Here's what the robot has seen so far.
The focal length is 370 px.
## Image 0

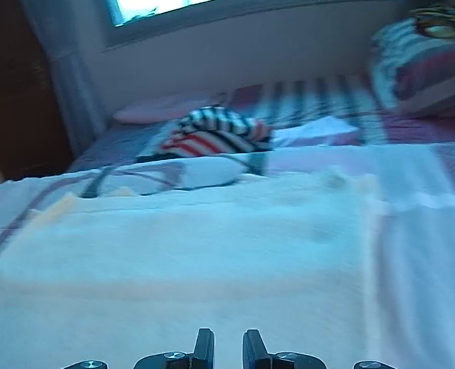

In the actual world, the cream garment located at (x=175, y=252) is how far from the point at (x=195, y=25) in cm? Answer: That's roughly 170.6 centimetres.
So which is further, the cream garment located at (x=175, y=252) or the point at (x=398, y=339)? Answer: My answer is the cream garment located at (x=175, y=252).
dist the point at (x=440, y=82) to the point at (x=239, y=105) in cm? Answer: roughly 84.8 centimetres
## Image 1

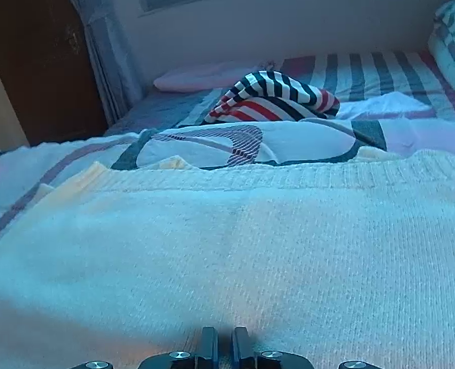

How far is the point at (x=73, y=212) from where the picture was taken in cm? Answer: Roughly 28.4 centimetres from the viewpoint.
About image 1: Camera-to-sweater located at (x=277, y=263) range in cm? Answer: Around 18.9 centimetres.
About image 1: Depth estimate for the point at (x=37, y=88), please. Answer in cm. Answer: Estimated at 216.8 centimetres.
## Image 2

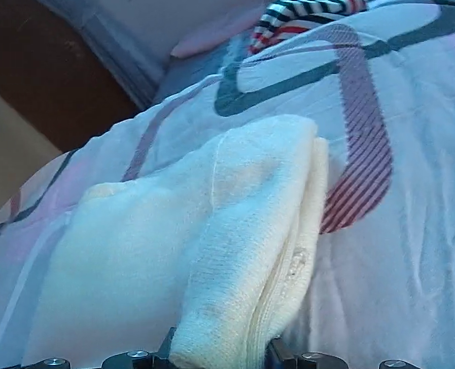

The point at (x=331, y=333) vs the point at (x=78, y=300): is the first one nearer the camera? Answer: Yes.
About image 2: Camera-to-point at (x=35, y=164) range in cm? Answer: That's 237.5 centimetres.
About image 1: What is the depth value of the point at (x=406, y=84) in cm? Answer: Roughly 113.0 centimetres.
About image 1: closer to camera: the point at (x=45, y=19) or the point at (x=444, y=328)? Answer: the point at (x=444, y=328)
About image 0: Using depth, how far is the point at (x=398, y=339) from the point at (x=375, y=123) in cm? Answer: About 107.3 centimetres apart.
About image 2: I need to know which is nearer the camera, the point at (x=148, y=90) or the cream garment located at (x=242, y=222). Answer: The cream garment located at (x=242, y=222) is in front.
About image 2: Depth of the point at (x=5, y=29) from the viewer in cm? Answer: The camera is 182.9 centimetres from the point at (x=5, y=29).
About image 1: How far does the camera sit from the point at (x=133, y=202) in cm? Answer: It's about 27.7 centimetres away.
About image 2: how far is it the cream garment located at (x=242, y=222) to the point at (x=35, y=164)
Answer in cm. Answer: roughly 259.8 centimetres
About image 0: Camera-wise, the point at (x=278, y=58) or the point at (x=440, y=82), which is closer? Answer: The point at (x=440, y=82) is closer to the camera.
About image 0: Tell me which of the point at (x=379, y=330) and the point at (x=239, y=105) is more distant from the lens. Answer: The point at (x=239, y=105) is further away.
